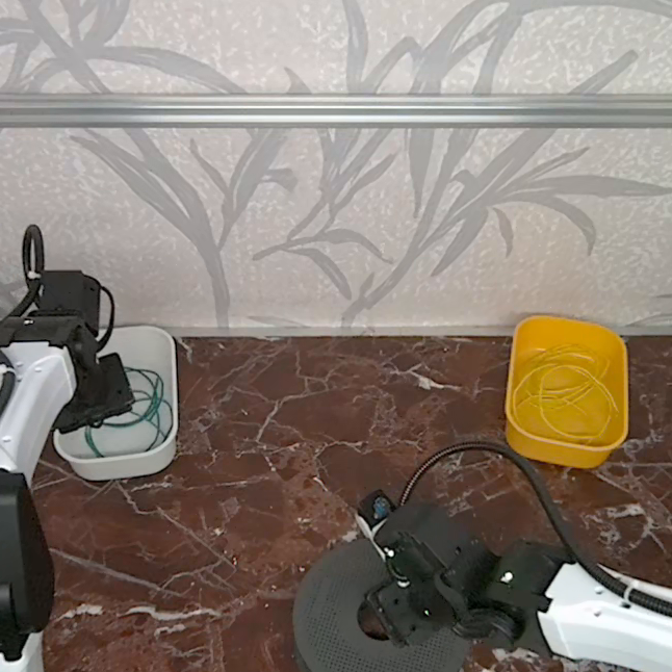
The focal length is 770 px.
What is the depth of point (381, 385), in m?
1.176
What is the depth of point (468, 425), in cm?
113.2
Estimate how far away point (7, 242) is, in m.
1.141
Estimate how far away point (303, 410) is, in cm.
114.6
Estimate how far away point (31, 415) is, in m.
0.625
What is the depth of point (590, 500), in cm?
104.5
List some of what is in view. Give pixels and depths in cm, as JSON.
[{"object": "yellow cable coil", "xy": [571, 391], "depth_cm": 113.5}, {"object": "yellow plastic bin", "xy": [566, 397], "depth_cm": 113.4}]
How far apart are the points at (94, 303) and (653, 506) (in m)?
0.767
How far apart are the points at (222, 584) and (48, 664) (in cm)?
22.0
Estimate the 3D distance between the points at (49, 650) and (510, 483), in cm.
63.2
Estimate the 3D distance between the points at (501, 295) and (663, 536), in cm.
44.6
